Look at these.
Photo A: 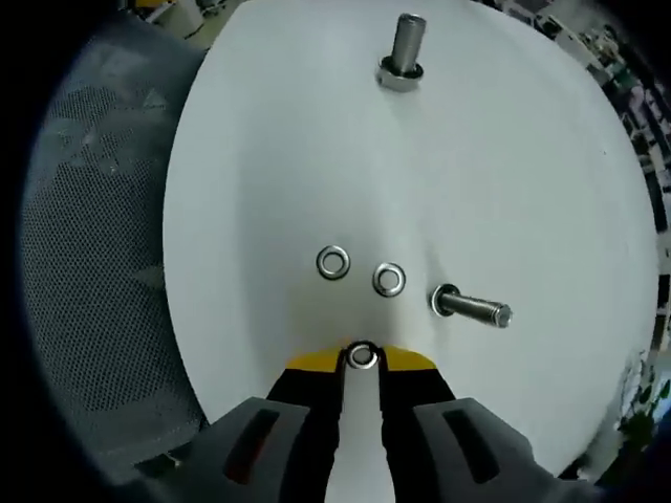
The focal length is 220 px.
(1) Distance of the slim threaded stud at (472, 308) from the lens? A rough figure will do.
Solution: The distance between the camera and the slim threaded stud at (472, 308) comes out to 86 mm.
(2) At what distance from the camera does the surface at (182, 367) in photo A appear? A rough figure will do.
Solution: The surface at (182, 367) in photo A is at a depth of 119 mm.
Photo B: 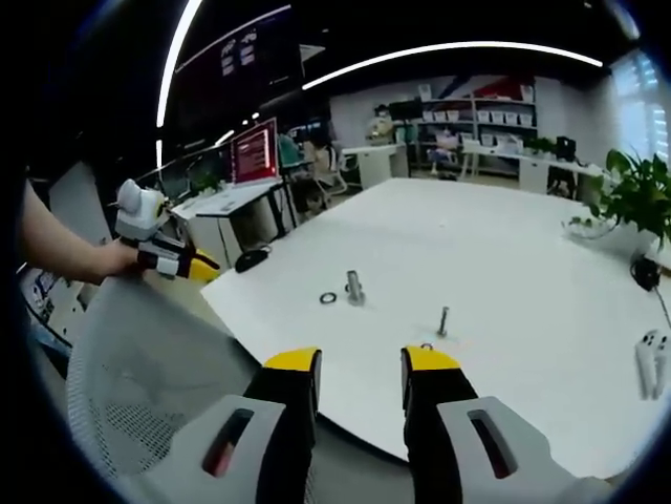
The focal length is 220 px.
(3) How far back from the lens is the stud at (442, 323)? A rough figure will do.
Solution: The stud at (442, 323) is at a depth of 296 mm.
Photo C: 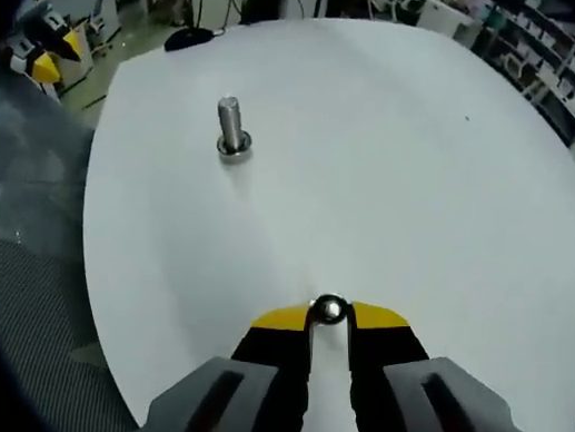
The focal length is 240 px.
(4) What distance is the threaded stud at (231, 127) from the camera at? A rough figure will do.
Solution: The camera depth at the threaded stud at (231, 127) is 199 mm.
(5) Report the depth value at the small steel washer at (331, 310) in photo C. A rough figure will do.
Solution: The small steel washer at (331, 310) in photo C appears at a camera distance of 114 mm.
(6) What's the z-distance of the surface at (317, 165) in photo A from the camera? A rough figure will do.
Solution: The photo places the surface at (317, 165) in photo A at a depth of 133 mm.
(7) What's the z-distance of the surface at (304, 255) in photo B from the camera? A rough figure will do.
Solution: Along the camera's viewing axis, the surface at (304, 255) in photo B is 616 mm out.
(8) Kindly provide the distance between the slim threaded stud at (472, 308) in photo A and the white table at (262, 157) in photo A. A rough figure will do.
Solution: Taking depth into account, the slim threaded stud at (472, 308) in photo A and the white table at (262, 157) in photo A are 152 mm apart.
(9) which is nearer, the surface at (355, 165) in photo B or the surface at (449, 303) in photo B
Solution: Between the surface at (355, 165) in photo B and the surface at (449, 303) in photo B, the one closer to the camera is the surface at (449, 303) in photo B.
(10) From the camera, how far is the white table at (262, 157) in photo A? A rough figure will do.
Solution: In camera coordinates, the white table at (262, 157) in photo A has a depth of 133 mm.
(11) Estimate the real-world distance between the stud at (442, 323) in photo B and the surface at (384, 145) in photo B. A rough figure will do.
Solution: Going straight from the stud at (442, 323) in photo B to the surface at (384, 145) in photo B covers 4782 mm.
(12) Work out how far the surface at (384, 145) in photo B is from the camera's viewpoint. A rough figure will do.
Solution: In camera coordinates, the surface at (384, 145) in photo B has a depth of 4396 mm.
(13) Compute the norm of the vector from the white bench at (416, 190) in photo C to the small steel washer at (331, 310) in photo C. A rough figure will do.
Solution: Measured in 3D, the distance from the white bench at (416, 190) in photo C to the small steel washer at (331, 310) in photo C is 175 mm.
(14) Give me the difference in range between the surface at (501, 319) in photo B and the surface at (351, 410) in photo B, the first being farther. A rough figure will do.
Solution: Subtracting the depth of the surface at (351, 410) in photo B from that of the surface at (501, 319) in photo B gives 73 mm.
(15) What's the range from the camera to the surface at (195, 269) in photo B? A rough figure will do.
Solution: The photo places the surface at (195, 269) in photo B at a depth of 251 mm.
